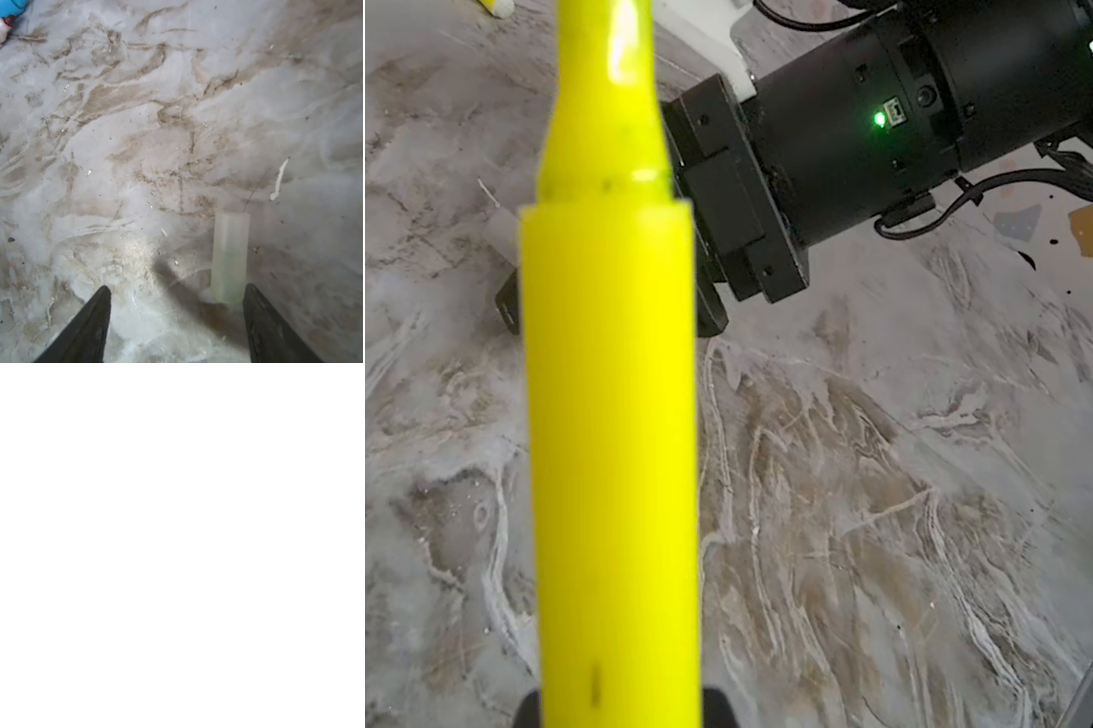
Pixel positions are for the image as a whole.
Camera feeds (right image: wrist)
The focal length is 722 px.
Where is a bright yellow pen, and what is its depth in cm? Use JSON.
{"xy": [613, 433], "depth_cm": 5.6}
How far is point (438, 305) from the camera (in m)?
0.278
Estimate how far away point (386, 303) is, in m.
0.266
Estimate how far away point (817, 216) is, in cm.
23.5
